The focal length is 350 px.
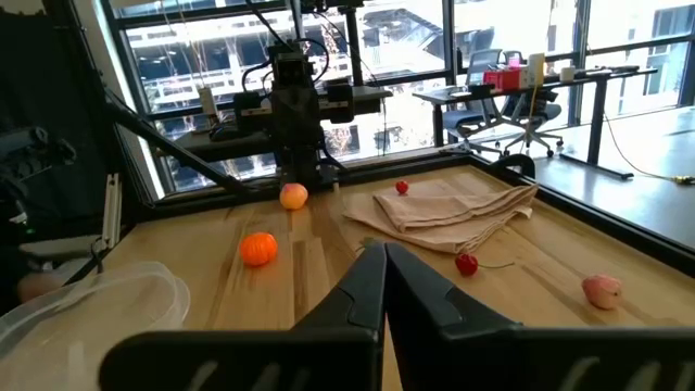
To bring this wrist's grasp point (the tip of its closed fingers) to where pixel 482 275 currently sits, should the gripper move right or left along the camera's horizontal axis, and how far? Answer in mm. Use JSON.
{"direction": "right", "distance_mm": 135}

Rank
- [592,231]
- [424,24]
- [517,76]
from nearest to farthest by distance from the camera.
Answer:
[592,231] < [517,76] < [424,24]

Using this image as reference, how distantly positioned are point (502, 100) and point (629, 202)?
1263 mm

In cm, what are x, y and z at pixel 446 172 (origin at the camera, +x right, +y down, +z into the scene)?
(19.8, -5.5, 76.5)

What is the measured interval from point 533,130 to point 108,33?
150.13 inches

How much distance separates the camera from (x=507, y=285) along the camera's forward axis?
0.38 m

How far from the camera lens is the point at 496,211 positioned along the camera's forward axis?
53.0 cm

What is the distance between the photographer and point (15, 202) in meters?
0.66

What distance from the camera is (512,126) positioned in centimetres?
330.1

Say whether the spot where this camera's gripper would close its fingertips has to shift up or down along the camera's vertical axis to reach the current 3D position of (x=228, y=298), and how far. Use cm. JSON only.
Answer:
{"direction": "down", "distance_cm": 10.3}

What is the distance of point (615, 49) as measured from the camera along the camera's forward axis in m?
3.58

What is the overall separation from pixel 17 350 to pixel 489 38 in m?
3.83

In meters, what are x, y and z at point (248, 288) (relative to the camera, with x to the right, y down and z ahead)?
(-0.134, 0.113, 0.437)

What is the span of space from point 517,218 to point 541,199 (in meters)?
0.08

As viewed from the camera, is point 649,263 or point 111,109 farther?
point 111,109

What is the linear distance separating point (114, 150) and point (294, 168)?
335mm

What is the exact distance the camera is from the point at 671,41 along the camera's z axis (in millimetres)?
3622

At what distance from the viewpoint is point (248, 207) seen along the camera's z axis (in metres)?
0.70

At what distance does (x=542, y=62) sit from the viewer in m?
2.58

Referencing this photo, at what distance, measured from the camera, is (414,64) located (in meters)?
3.35

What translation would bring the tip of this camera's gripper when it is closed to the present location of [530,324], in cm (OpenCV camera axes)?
(15.2, 9.9, 21.5)

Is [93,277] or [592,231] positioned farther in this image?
[93,277]

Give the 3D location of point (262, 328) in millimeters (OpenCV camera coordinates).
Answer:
(-96, 136, 362)

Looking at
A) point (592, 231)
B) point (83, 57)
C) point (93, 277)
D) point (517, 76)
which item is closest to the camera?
point (592, 231)

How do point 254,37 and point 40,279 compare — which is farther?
point 254,37

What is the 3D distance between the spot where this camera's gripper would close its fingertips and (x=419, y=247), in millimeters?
383

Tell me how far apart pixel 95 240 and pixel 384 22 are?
3.15 metres
